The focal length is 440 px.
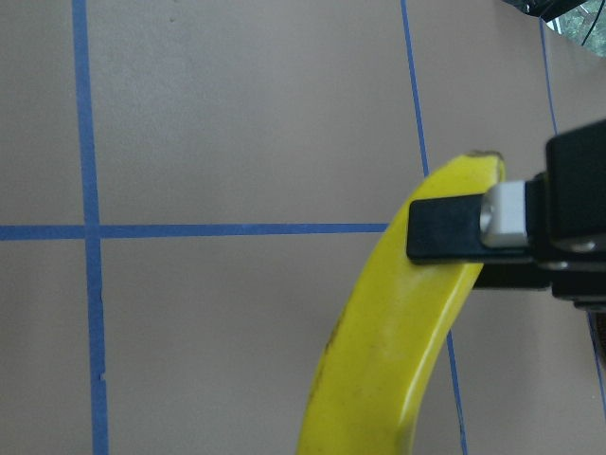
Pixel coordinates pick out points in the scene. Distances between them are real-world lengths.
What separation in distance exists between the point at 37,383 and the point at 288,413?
0.201m

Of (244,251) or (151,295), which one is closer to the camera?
(151,295)

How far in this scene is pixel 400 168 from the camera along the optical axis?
533 mm

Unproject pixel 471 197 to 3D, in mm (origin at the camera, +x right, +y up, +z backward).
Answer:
(53, 10, -138)

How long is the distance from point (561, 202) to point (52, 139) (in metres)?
0.322

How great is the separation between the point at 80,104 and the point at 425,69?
44.6 cm

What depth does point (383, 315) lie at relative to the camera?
147 millimetres

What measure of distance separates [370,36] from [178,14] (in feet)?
0.818

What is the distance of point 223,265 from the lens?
1.232 ft

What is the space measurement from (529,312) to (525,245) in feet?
2.018

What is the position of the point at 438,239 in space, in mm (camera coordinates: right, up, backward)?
(43, -3, -140)

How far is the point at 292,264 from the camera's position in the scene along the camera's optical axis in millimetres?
417

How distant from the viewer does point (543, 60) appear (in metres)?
0.829

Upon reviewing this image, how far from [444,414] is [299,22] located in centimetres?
47.0

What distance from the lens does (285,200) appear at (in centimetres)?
42.4

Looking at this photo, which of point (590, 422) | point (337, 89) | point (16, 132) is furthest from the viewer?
point (590, 422)

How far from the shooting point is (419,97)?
578mm

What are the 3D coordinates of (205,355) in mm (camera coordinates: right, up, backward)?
(-78, -102, -353)

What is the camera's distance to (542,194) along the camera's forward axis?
0.119 metres

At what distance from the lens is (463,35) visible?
2.196 feet

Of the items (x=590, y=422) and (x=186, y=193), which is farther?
(x=590, y=422)

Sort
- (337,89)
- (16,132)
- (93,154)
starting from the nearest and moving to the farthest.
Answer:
1. (16,132)
2. (93,154)
3. (337,89)

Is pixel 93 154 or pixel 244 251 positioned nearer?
pixel 93 154
